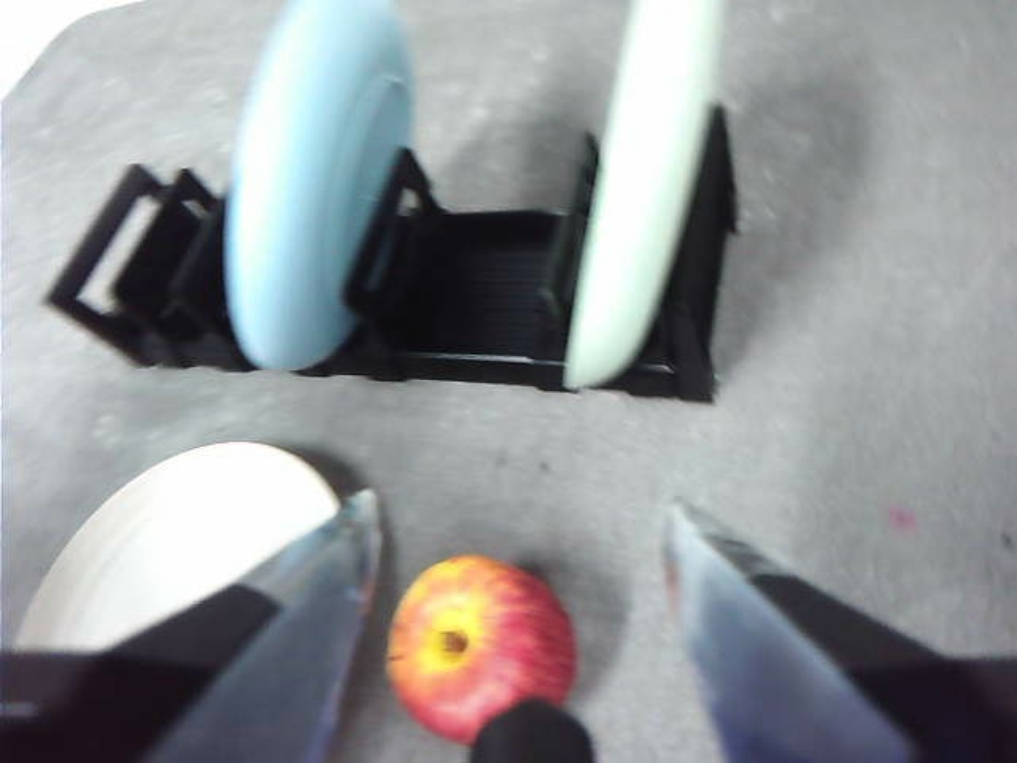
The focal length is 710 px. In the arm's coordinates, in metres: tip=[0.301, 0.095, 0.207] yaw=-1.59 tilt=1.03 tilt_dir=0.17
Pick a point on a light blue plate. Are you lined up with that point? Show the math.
Light blue plate: pixel (312, 185)
Spot straight below the gripper: (664, 726)
Offset right in the picture ~ -0.100 m
Offset up in the picture ~ 0.176 m
Picture right, in the arm's axes = (cos(yaw), sin(yaw)) = (cos(-1.59), sin(-1.59)) = (-0.019, -1.000)
Picture up, in the arm's axes = (-sin(yaw), cos(yaw)) = (1.000, -0.019)
Move = offset right * picture right + offset up * picture up = -0.100 * (-0.019, -1.000) + 0.176 * (1.000, -0.019) = (0.178, 0.097) m
Goal = tip + move = (0.301, 0.095) + (0.178, 0.097) = (0.479, 0.192) m
Distance to move = sqrt(0.178**2 + 0.097**2) = 0.203 m
Lined up (within 0.02 m)? 0.203 >= 0.02, so no
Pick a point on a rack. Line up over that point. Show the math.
Rack: pixel (479, 296)
Spot straight below the gripper: (664, 726)
Offset right in the picture ~ -0.081 m
Offset up in the picture ~ 0.234 m
Picture right, in the arm's axes = (cos(yaw), sin(yaw)) = (cos(-1.59), sin(-1.59)) = (-0.019, -1.000)
Picture up, in the arm's axes = (-sin(yaw), cos(yaw)) = (1.000, -0.019)
Move = offset right * picture right + offset up * picture up = -0.081 * (-0.019, -1.000) + 0.234 * (1.000, -0.019) = (0.236, 0.077) m
Goal = tip + move = (0.301, 0.095) + (0.236, 0.077) = (0.537, 0.172) m
Distance to move = sqrt(0.236**2 + 0.077**2) = 0.248 m
Lined up to begin with (within 0.02 m)? 0.248 >= 0.02, so no
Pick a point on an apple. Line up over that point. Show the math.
Apple: pixel (479, 642)
Spot straight below the gripper: (664, 726)
Offset right in the picture ~ -0.056 m
Offset up in the picture ~ 0.019 m
Picture right, in the arm's axes = (cos(yaw), sin(yaw)) = (cos(-1.59), sin(-1.59)) = (-0.019, -1.000)
Picture up, in the arm's axes = (-sin(yaw), cos(yaw)) = (1.000, -0.019)
Move = offset right * picture right + offset up * picture up = -0.056 * (-0.019, -1.000) + 0.019 * (1.000, -0.019) = (0.020, 0.056) m
Goal = tip + move = (0.301, 0.095) + (0.020, 0.056) = (0.321, 0.151) m
Distance to move = sqrt(0.020**2 + 0.056**2) = 0.059 m
Lined up to begin with (within 0.02 m)? 0.059 >= 0.02, so no
